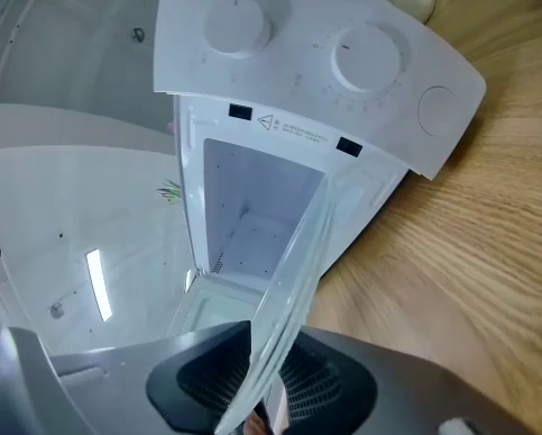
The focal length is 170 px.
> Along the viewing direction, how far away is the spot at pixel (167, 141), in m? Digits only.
1.574
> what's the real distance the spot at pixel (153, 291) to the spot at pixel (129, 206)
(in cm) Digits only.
199.9
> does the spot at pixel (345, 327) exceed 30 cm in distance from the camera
no
